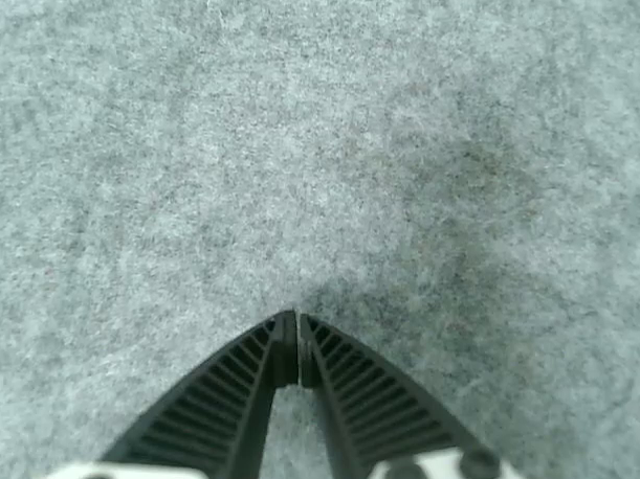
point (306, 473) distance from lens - 14.7 cm
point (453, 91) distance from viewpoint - 15.8 cm
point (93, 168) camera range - 14.7 cm
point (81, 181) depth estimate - 14.6 cm
